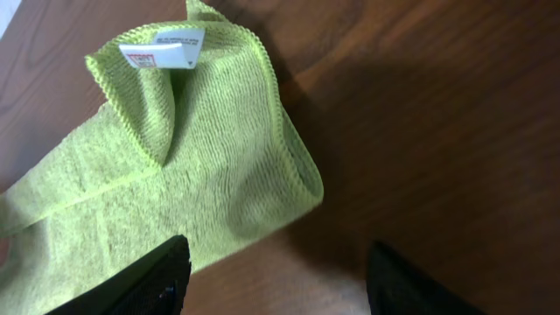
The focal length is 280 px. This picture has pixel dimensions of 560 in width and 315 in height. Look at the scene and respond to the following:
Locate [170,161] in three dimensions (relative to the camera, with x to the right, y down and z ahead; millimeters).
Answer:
(-57, 3, 150)

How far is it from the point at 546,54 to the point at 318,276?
0.104m

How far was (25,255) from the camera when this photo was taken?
9.09 inches

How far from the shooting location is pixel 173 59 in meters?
0.104

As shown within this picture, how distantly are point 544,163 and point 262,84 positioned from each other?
0.100 metres

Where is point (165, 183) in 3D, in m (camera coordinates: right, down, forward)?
(-0.060, 0.014, 0.151)

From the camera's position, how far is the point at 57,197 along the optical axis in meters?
0.198

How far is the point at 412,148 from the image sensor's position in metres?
0.099

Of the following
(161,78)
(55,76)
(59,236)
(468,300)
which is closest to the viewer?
(468,300)

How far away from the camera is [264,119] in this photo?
124 millimetres

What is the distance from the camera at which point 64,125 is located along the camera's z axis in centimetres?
24.3

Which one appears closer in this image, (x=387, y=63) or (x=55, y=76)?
(x=387, y=63)

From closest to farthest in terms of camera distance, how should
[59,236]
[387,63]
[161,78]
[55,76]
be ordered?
[387,63] < [161,78] < [59,236] < [55,76]

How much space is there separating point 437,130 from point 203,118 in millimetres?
103

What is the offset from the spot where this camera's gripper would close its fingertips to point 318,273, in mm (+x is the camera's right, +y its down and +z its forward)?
(17, 11, 17)

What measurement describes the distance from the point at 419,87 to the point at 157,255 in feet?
0.328

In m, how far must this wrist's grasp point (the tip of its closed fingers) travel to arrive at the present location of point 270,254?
0.031

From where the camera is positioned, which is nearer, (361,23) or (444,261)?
(444,261)

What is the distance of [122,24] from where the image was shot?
0.210m

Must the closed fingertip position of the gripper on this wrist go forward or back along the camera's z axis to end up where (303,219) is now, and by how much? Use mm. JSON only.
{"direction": "forward", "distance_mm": 23}

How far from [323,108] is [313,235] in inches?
2.05

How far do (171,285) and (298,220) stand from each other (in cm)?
5.6

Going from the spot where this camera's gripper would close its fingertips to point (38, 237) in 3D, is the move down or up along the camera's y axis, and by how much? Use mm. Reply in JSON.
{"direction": "down", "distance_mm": 29}

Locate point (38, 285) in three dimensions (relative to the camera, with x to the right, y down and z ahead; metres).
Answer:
(-0.175, 0.095, 0.206)

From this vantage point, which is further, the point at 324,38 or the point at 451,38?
the point at 324,38

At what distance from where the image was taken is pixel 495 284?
83mm

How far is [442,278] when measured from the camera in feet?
0.296
